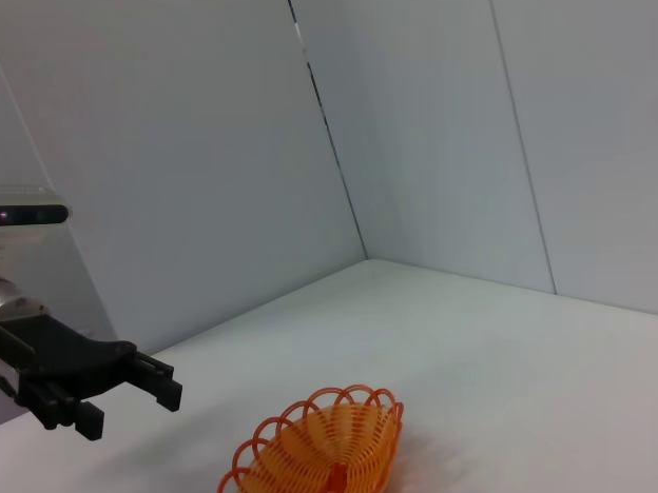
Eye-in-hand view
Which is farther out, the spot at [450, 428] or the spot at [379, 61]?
The spot at [379, 61]
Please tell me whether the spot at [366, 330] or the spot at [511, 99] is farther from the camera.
The spot at [366, 330]
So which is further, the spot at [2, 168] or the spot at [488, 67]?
The spot at [2, 168]
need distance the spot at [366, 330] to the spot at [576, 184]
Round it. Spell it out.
Eleven inches
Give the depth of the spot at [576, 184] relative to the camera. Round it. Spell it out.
Twenty-three inches
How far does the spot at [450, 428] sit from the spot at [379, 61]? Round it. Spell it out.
Nineteen inches
